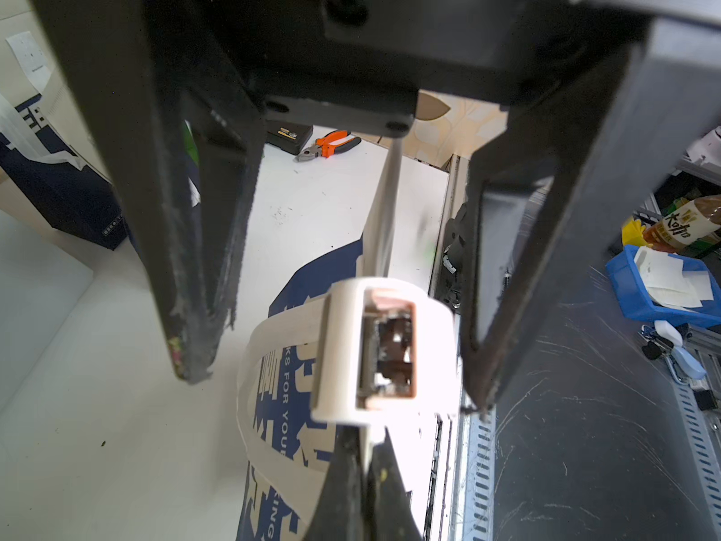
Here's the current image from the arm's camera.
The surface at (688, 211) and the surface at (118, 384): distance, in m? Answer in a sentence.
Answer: I get 1.021m.
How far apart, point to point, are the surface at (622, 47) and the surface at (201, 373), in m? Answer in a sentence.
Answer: I'd say 0.115m.
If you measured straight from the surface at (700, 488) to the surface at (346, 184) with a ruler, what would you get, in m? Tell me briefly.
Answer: 0.732m or so.
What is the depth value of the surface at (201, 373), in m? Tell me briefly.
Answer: Estimated at 0.088m.
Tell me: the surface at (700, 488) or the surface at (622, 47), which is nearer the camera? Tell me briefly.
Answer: The surface at (622, 47).
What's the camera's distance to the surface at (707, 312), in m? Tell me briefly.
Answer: Looks like 0.556m.
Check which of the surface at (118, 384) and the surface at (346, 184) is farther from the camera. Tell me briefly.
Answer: Farther: the surface at (346, 184)
